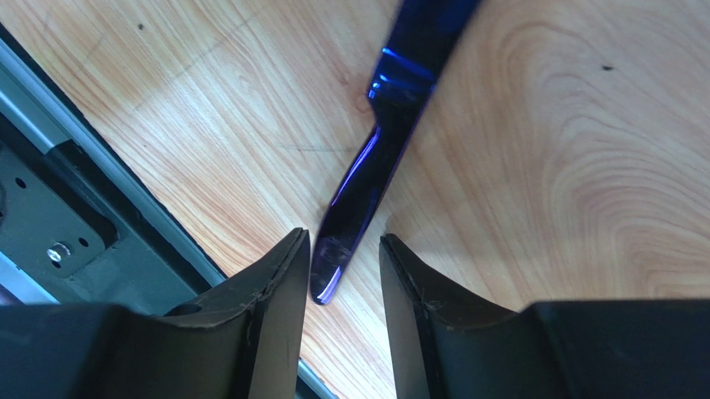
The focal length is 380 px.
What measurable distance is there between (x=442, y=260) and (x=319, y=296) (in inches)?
2.43

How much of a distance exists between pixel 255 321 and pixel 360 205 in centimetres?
7.9

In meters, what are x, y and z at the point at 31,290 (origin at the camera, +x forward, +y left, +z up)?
(0.252, 0.221, -0.062)

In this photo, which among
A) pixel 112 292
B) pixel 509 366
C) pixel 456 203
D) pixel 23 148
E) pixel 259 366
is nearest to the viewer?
pixel 509 366

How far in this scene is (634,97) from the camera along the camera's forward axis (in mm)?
102

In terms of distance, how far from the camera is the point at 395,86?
116mm

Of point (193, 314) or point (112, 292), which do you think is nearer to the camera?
point (193, 314)

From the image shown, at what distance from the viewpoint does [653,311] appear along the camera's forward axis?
0.112ft

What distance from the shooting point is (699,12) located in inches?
3.53

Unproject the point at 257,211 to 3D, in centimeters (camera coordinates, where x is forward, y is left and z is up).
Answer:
(16.5, 4.3, -0.5)

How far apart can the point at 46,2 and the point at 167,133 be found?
62 millimetres

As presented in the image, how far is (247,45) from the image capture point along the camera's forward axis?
0.12m

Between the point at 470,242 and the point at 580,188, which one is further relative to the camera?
the point at 470,242

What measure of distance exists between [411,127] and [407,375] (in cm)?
7.3

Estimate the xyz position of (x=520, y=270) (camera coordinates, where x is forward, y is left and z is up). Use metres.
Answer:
(0.142, -0.061, -0.026)

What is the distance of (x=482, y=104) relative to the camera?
0.375 ft

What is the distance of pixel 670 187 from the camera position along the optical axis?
112mm

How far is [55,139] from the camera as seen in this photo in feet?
0.59

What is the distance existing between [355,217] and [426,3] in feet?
0.25

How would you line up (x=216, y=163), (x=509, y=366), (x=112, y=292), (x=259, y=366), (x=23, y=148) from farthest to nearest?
(x=112, y=292), (x=23, y=148), (x=216, y=163), (x=259, y=366), (x=509, y=366)

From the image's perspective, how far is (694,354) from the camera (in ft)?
0.10

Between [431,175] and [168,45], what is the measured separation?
0.10 meters

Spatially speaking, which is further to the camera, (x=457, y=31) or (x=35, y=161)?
(x=35, y=161)
